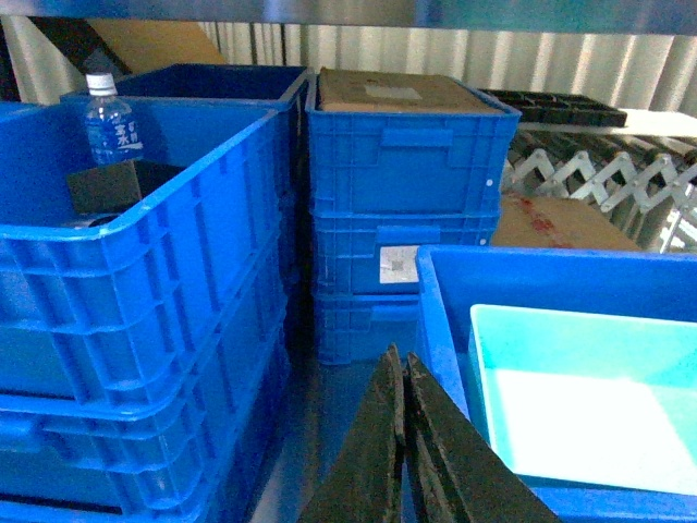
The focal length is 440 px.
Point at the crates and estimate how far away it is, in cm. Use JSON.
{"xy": [403, 163], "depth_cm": 66.5}
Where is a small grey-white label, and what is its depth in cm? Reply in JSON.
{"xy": [400, 263], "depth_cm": 75.1}
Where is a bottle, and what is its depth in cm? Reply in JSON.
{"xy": [112, 121], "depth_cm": 57.2}
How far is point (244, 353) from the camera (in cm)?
57.2
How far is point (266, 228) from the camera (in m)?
0.621
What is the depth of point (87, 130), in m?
0.574
